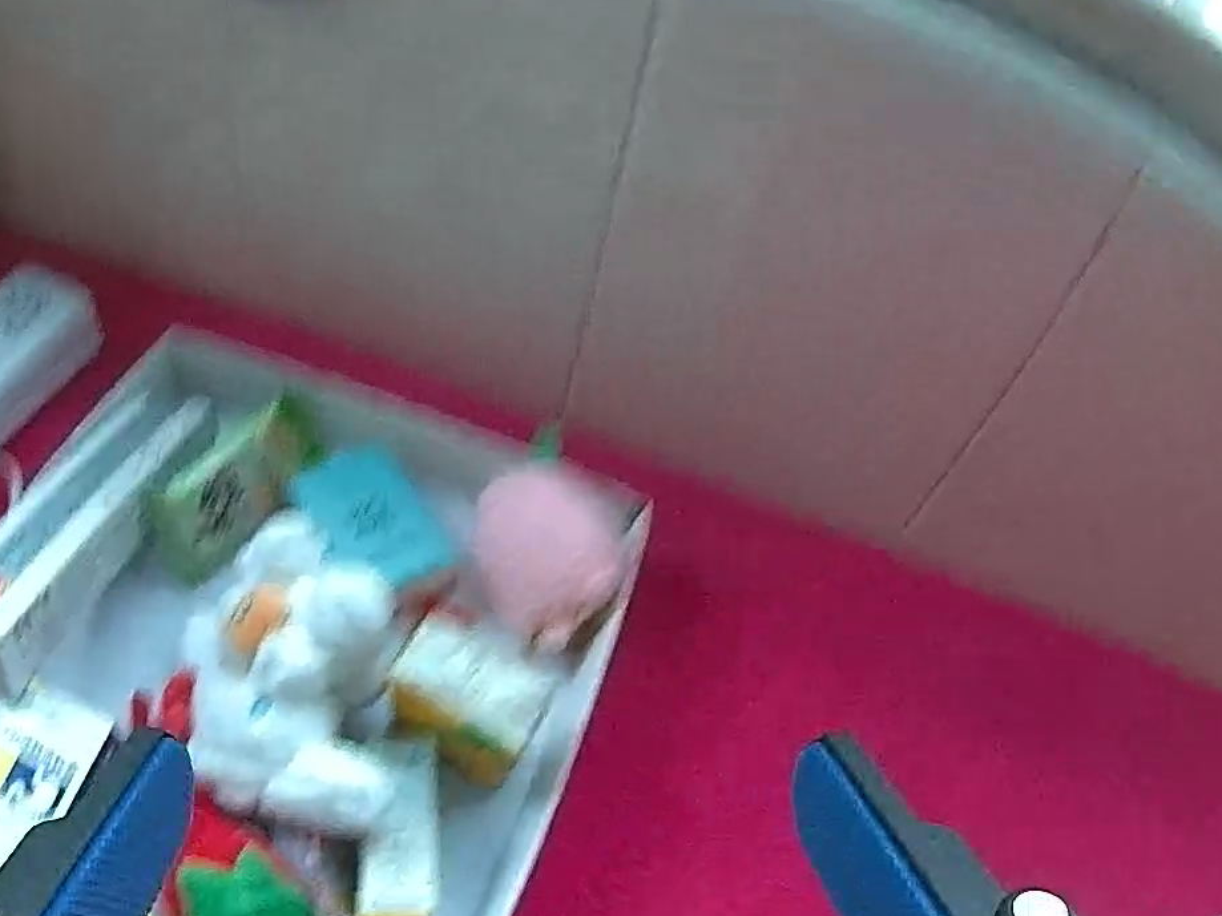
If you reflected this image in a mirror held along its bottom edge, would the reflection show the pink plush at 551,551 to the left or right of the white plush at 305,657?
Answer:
right
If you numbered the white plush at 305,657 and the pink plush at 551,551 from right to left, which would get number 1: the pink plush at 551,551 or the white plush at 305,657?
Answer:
the pink plush
